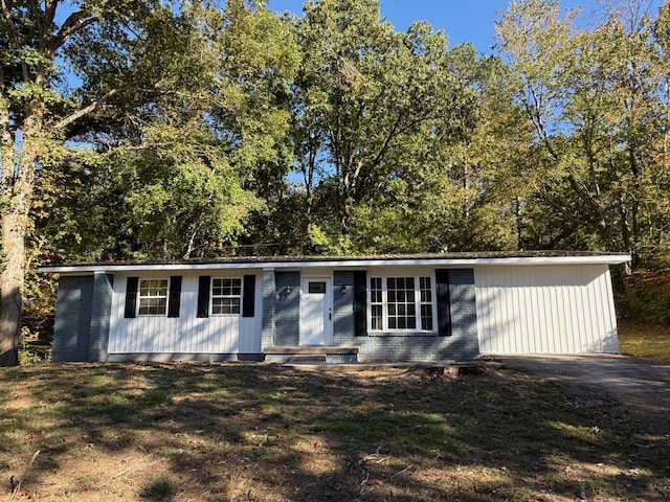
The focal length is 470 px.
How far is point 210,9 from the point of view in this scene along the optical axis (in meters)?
16.0

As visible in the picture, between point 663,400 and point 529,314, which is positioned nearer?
point 663,400

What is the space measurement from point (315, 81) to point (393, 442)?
2035cm

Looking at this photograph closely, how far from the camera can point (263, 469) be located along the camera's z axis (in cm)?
458

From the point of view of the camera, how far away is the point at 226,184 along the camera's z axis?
1817 cm

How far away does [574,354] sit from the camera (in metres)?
12.3

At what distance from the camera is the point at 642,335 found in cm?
1739

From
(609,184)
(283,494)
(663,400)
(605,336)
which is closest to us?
(283,494)

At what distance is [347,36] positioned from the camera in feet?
71.4

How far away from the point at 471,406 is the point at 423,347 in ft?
18.7

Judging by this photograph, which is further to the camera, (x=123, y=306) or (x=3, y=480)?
(x=123, y=306)

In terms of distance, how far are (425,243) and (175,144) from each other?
14.5 m

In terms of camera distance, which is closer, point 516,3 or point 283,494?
point 283,494

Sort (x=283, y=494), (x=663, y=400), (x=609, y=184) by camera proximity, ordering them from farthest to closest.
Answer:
(x=609, y=184)
(x=663, y=400)
(x=283, y=494)

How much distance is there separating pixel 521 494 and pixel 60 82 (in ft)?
61.7

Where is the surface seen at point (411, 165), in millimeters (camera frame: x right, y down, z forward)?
(3715, -4119, 22891)

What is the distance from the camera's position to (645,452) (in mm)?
5176

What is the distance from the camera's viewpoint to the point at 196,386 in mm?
8188

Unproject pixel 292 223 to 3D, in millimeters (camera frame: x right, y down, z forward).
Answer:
(-2375, -1554, 26562)

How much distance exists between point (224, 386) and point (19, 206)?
339 inches

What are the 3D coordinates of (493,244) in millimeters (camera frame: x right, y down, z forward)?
(8488, -364, 25375)

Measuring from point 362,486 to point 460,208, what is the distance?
2144 cm

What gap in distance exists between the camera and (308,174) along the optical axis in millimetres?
26109
